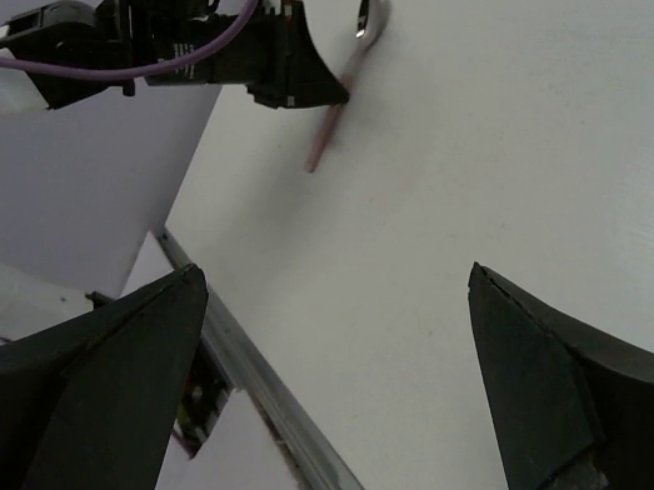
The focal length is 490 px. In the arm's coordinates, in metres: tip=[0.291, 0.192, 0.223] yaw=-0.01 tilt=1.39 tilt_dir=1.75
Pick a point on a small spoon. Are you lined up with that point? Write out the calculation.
Small spoon: pixel (373, 19)
Spot straight below the gripper: (603, 353)
Gap right in the image: about -0.147 m
Gap up in the image: about 0.345 m
Image right, in the arm's axes = (cos(yaw), sin(yaw)) = (cos(-0.01), sin(-0.01)) = (1.000, -0.010)
Image up, in the arm's axes = (-sin(yaw), cos(yaw)) = (0.010, 1.000)
Move = gap right * image right + gap up * image up = -0.147 * (1.000, -0.010) + 0.345 * (0.010, 1.000) = (-0.144, 0.346) m
New position = tip + move = (0.291, 0.192) + (-0.144, 0.346) = (0.147, 0.538) m
Distance to move = sqrt((-0.144)^2 + 0.346^2) = 0.375 m
Lined up (within 0.02 m)? 0.375 >= 0.02, so no
